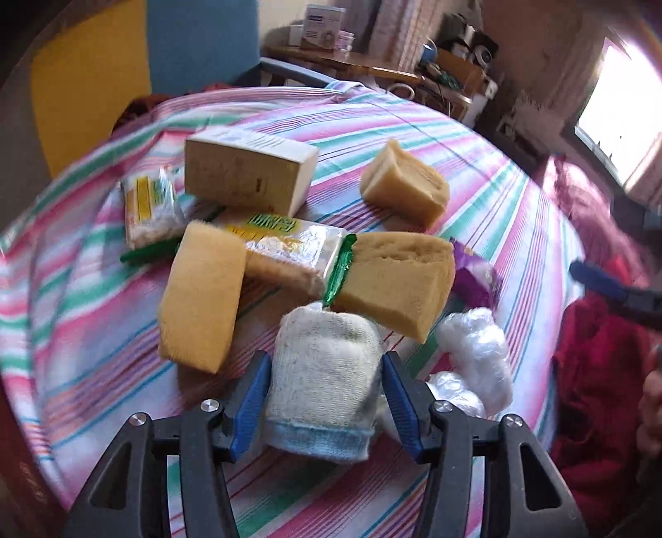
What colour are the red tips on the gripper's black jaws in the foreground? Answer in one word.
Blue
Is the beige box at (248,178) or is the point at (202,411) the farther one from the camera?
beige box at (248,178)
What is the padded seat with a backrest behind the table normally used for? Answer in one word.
Sitting
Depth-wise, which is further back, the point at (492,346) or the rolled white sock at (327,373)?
point at (492,346)
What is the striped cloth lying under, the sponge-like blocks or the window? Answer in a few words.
The sponge-like blocks
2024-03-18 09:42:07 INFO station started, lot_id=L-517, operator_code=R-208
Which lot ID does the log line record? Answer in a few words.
L-517
